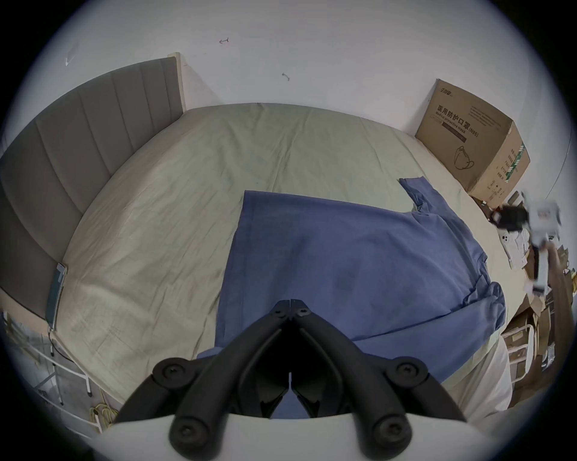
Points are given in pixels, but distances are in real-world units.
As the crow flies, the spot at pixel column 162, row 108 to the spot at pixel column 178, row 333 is 887 millimetres.
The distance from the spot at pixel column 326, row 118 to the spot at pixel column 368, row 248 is 690 millimetres.
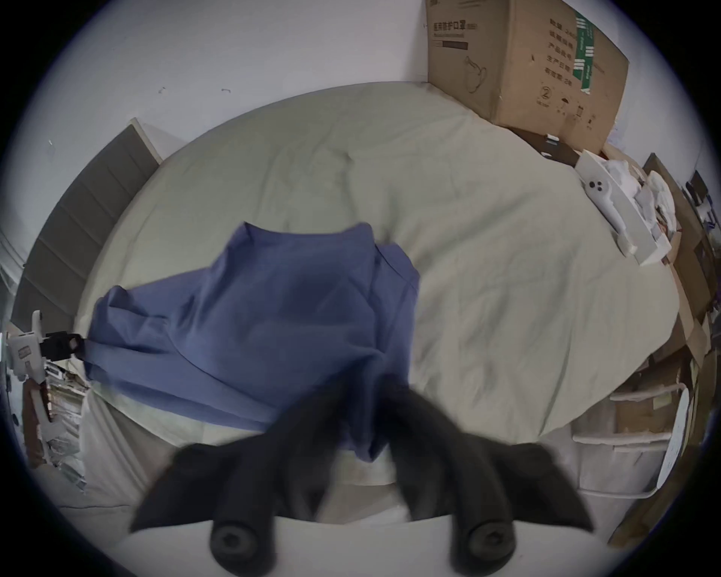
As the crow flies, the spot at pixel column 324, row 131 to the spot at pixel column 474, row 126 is 335 millimetres.
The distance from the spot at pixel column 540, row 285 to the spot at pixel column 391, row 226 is 173 millimetres.
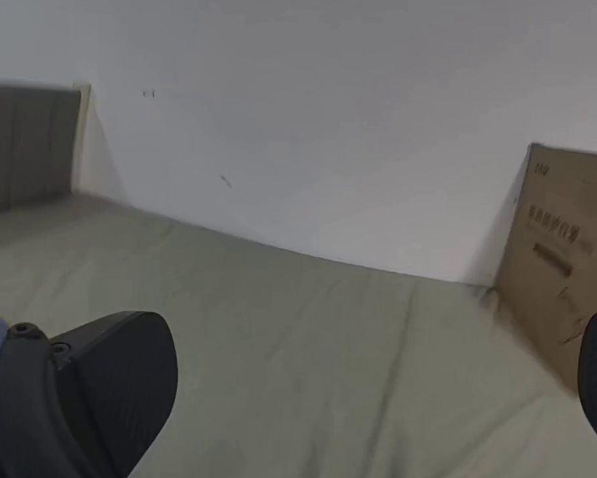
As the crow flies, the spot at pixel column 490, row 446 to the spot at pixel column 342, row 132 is 894 millimetres.
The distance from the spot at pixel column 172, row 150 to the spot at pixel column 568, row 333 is 1225 millimetres.
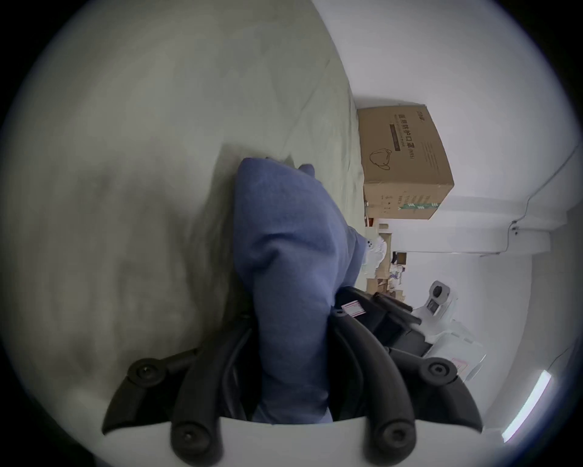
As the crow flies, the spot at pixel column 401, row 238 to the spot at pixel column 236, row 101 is 3110 millimetres.
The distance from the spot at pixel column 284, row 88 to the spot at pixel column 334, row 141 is 164 millimetres.
